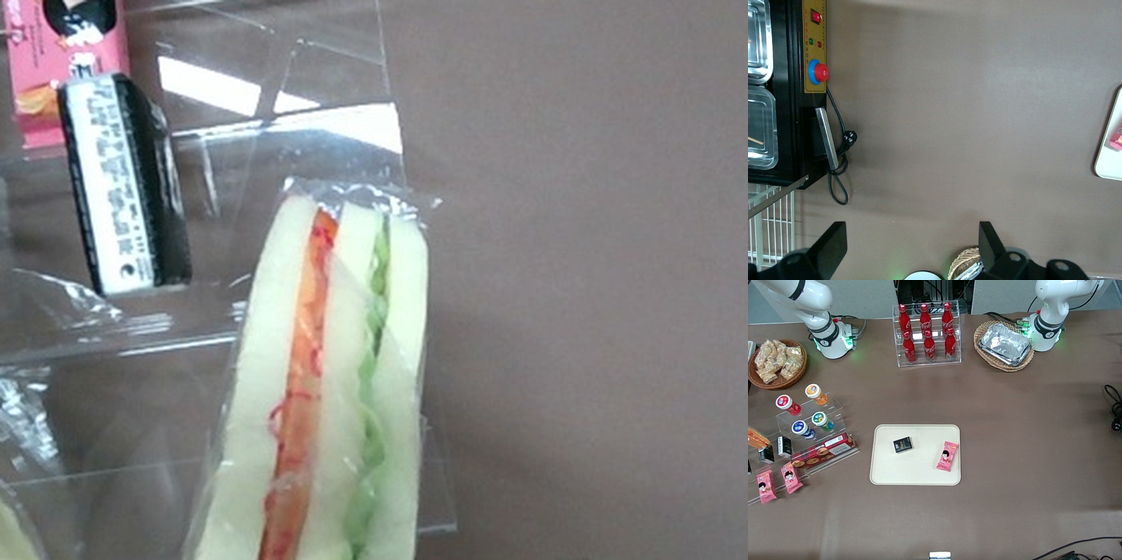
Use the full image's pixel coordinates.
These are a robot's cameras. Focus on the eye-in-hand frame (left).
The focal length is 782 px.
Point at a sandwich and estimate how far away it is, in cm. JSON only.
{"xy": [317, 506], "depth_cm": 18.0}
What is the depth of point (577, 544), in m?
0.409
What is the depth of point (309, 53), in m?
0.401
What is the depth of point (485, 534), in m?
0.409
